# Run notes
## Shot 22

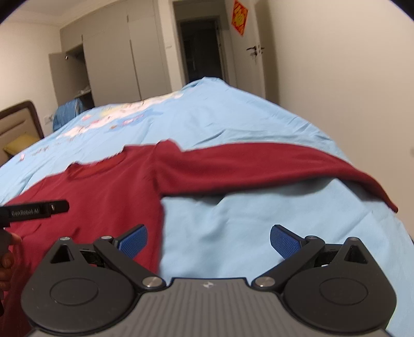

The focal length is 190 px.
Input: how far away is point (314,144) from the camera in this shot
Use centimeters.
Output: Around 34.3 cm.
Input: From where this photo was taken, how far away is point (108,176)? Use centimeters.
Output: Around 34.7 cm.
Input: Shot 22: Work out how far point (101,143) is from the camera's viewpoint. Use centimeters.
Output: Around 60.9 cm.
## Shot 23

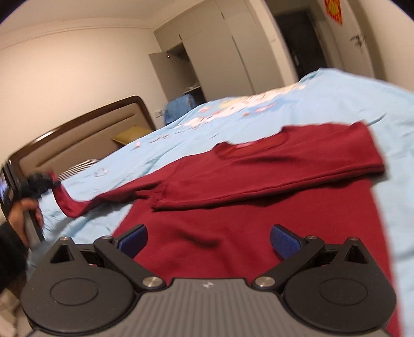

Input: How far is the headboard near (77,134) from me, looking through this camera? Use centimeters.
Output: Around 155.6 cm.
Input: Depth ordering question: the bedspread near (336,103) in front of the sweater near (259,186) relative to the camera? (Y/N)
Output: N.
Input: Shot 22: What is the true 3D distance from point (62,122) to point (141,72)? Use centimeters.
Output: Around 140.5 cm.
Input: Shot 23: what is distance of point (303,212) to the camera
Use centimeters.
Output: Around 18.6 cm.
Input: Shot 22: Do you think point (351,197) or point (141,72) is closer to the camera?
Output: Point (351,197).
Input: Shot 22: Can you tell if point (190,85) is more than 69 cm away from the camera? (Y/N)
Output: Y.
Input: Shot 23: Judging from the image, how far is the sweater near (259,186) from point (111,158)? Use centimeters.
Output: Around 102.6 cm.
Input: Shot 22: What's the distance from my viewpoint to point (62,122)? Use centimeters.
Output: Around 213.0 cm.
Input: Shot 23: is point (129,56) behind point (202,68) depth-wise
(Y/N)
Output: N.
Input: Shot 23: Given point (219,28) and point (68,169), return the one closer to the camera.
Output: Point (68,169).
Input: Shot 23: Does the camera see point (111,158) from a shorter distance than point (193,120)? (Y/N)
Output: Y.
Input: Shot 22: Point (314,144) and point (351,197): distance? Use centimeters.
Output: Around 19.0 cm.
